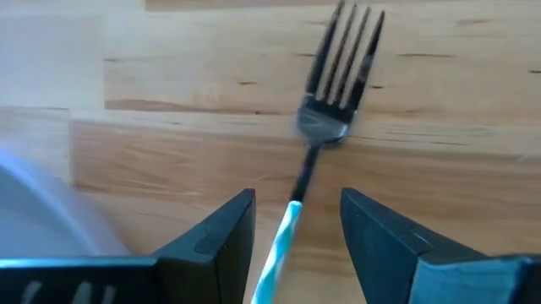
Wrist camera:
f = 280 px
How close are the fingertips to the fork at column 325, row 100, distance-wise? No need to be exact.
approximately 0.05 meters
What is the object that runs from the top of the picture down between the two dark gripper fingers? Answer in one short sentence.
It is a fork with a light blue and white striped handle.
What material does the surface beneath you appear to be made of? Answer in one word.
Wood
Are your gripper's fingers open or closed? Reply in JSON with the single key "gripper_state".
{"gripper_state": "open"}
